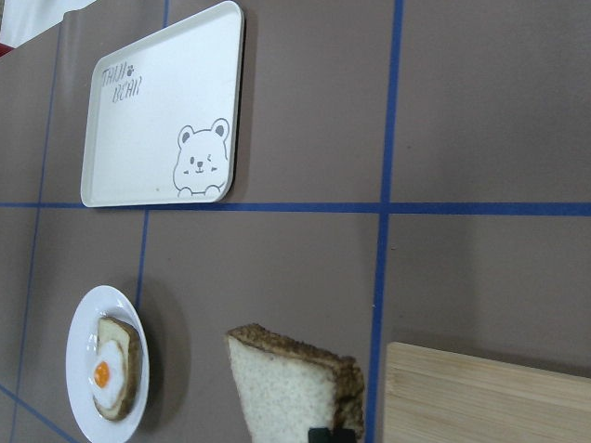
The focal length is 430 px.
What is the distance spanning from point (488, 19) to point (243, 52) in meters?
0.301

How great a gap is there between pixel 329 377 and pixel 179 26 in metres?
0.624

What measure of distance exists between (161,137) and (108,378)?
357mm

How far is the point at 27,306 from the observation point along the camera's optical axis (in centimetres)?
88.8

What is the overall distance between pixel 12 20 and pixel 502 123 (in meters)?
1.661

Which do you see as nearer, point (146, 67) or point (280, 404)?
point (280, 404)

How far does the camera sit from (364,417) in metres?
0.399

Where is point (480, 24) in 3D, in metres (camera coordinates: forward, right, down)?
(0.369, 0.160, -0.170)

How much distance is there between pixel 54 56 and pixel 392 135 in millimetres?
857

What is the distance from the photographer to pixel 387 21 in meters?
0.427

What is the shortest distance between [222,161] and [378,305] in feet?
0.911

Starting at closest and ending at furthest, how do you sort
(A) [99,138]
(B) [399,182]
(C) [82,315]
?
(B) [399,182], (C) [82,315], (A) [99,138]

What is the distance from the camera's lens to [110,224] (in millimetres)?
716

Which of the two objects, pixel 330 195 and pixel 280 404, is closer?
pixel 280 404

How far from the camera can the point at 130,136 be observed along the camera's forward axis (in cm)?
70.1

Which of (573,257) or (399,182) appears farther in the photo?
(399,182)

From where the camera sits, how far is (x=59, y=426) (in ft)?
2.471

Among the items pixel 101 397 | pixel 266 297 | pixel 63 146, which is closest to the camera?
pixel 266 297

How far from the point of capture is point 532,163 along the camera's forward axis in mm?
334

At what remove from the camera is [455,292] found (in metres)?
0.361

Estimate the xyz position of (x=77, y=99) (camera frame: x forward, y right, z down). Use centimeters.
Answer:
(84.1, -42.7, -23.9)

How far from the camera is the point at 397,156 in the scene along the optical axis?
1.333 feet

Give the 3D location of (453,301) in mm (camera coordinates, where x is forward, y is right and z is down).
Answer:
(361, 132, 67)
